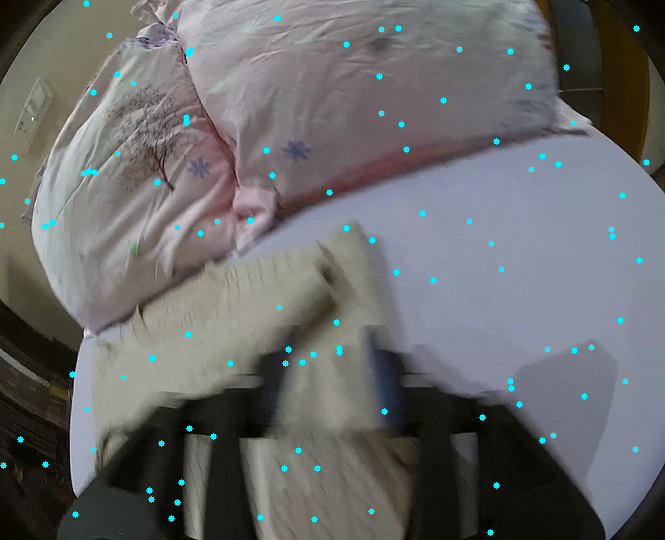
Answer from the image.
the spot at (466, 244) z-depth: 16.6 cm.
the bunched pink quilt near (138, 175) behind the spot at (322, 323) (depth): 3.0 cm.
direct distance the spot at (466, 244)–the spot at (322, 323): 11.7 cm.
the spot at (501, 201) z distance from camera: 17.3 cm.
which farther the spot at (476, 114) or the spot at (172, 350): The spot at (172, 350).
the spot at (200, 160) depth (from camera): 23.1 cm.
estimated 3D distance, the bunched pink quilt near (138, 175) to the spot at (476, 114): 35.2 cm.
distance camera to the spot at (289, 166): 22.3 cm.
